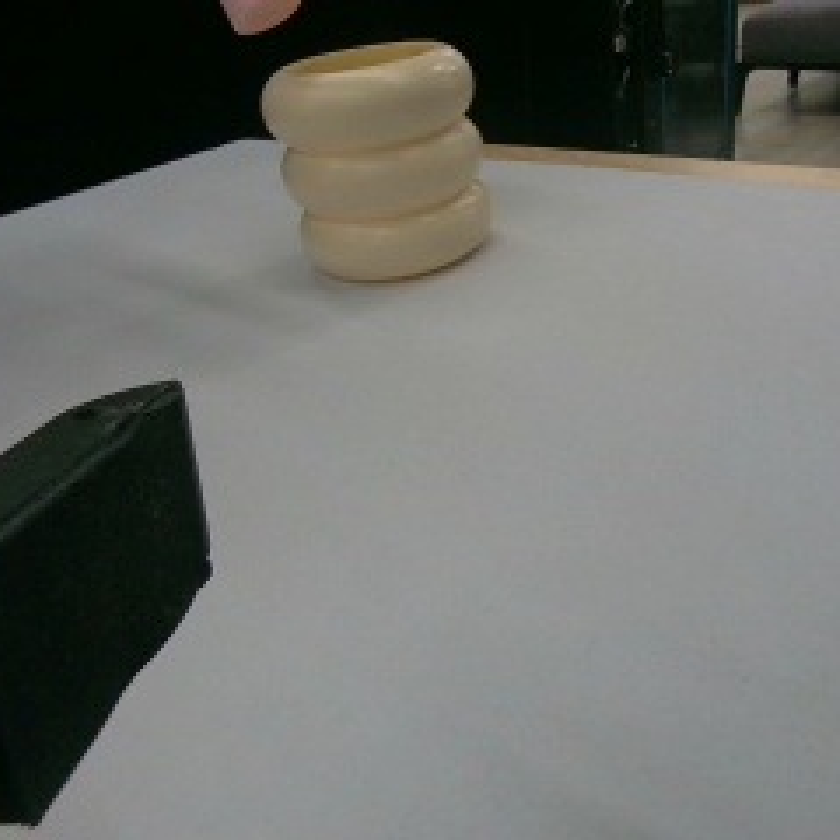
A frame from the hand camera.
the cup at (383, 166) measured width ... 9.6 centimeters
